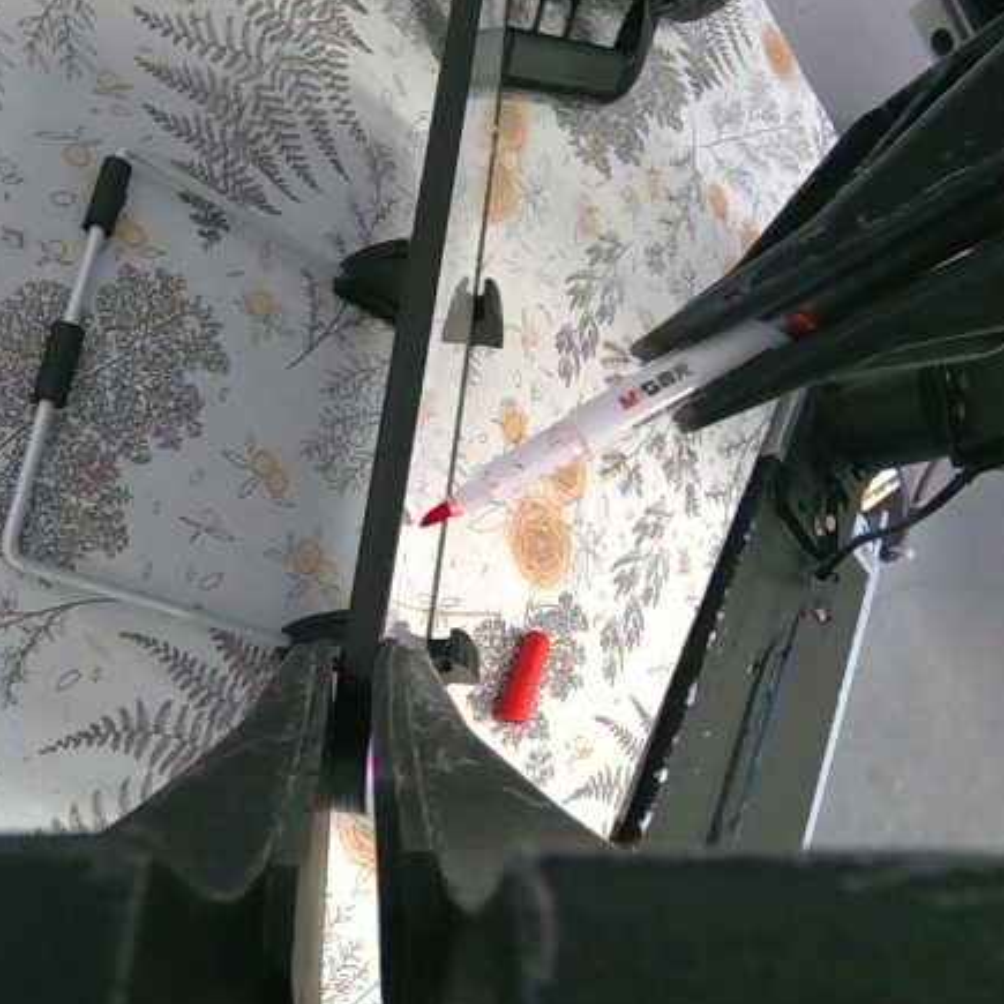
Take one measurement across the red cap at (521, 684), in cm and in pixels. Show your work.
Real size ≈ 4.1 cm
Edges: (509, 722), (539, 632)
Size in pixels = sqrt((539 - 509)^2 + (722 - 632)^2) = 95 px
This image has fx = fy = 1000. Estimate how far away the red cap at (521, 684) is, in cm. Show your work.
Distance from the camera = focal length * real size / size in pixels = 1000 * 4.1 / 95 = 43.2 cm
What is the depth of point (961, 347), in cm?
18.8
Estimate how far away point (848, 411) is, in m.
0.612
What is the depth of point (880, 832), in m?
0.597
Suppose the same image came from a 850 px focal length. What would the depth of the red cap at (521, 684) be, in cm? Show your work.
Distance from the camera = focal length * real size / size in pixels = 850 * 4.1 / 95 = 36.7 cm
